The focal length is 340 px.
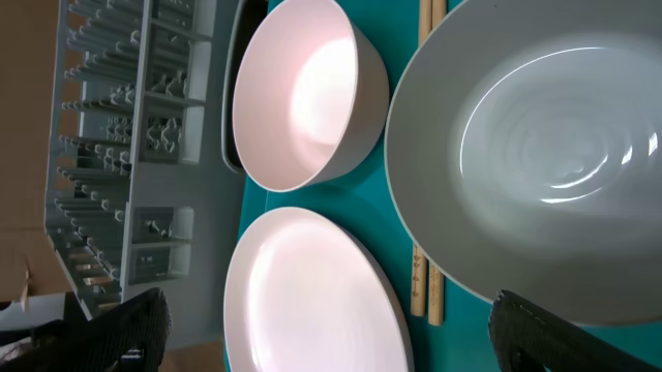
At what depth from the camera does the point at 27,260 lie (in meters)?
0.668

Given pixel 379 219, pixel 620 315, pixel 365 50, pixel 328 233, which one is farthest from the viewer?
pixel 328 233

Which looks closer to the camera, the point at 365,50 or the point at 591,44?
the point at 591,44

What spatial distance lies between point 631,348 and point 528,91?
109 millimetres

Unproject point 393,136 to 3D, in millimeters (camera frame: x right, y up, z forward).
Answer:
(29, 21, 148)

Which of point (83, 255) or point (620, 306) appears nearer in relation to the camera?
point (620, 306)

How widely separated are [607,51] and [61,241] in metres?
0.660

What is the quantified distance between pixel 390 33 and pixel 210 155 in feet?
0.562

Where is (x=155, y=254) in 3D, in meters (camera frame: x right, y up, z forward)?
(-0.139, -0.056, 0.269)

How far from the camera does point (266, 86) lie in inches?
9.83

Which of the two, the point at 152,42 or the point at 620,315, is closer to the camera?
the point at 620,315

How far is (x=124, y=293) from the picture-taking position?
253 millimetres

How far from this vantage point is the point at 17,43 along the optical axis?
61.4 cm

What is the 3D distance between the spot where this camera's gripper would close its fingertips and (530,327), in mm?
50

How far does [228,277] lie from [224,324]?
0.043m

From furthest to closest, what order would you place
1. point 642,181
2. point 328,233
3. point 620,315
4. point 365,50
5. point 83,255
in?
point 83,255 > point 328,233 > point 365,50 > point 642,181 > point 620,315

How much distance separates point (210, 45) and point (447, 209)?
226 mm

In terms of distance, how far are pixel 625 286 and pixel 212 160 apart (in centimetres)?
26.8

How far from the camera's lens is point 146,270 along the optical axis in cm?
26.5

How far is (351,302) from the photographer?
221 mm

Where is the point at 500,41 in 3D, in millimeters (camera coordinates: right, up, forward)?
(73, 61, 142)

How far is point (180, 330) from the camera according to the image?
0.948 feet

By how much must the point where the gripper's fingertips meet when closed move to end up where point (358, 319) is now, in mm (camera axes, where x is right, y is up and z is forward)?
(20, -53, 122)

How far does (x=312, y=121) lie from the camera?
0.823 ft

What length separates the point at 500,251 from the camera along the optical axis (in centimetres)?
14.6

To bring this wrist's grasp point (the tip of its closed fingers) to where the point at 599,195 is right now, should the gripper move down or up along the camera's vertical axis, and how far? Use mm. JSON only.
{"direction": "up", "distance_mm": 30}

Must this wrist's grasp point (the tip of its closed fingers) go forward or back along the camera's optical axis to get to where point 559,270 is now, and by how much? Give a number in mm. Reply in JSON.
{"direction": "forward", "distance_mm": 38}
